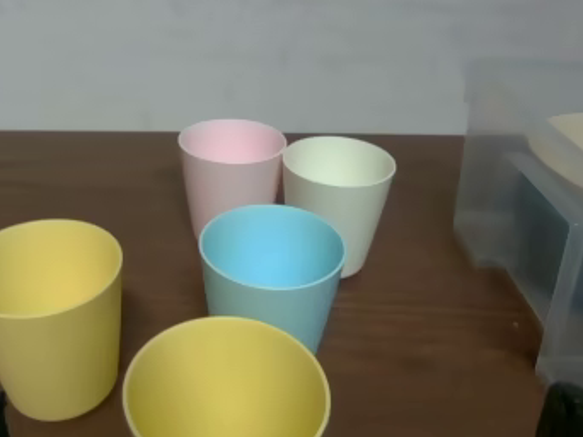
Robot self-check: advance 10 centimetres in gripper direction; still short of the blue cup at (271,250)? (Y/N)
Y
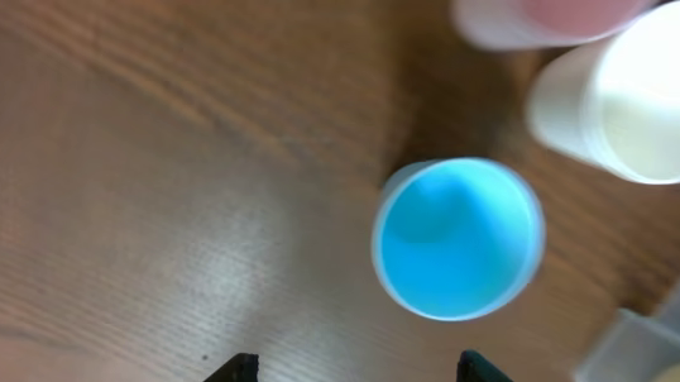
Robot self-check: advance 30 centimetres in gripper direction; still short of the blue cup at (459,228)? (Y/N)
N
